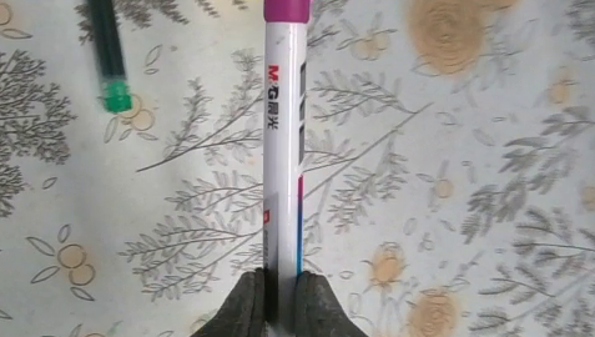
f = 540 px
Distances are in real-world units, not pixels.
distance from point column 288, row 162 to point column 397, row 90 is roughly 133 millimetres
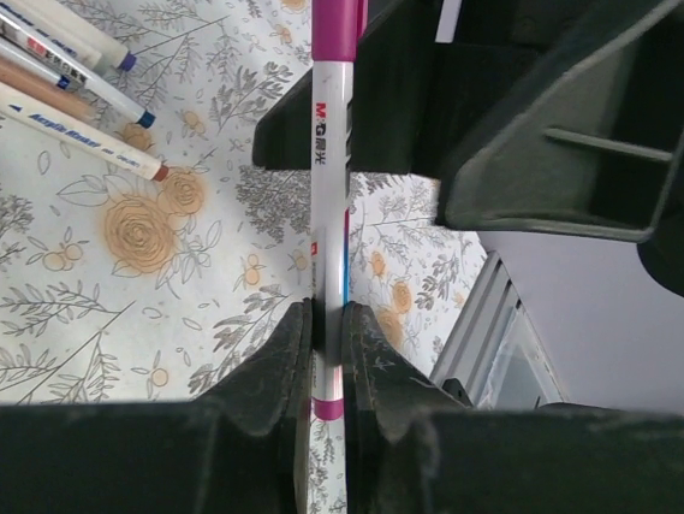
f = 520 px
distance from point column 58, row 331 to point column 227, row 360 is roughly 95 millimetres
